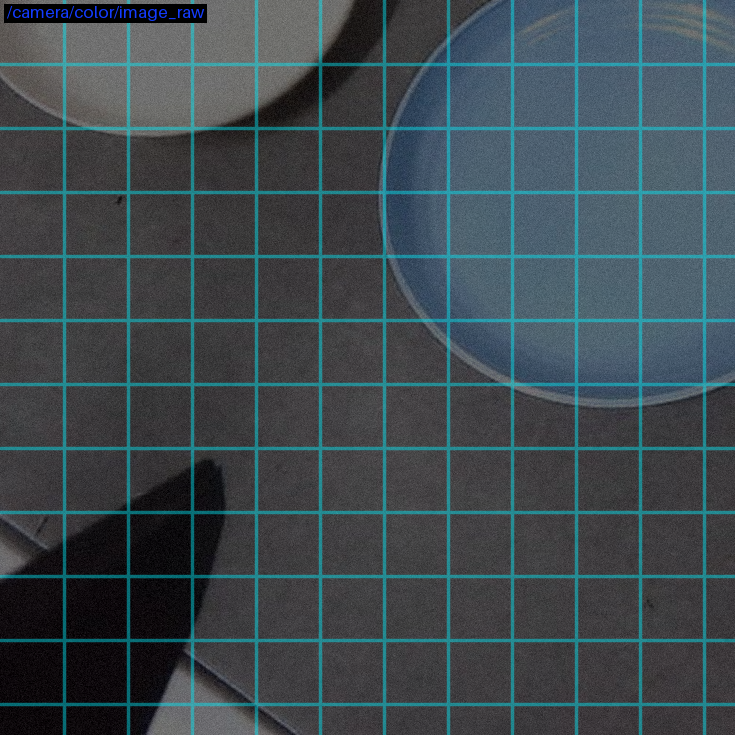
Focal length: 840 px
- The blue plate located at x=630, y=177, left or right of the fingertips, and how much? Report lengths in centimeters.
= right by 6.3
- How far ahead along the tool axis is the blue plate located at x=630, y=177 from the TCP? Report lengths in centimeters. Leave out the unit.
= 24.9
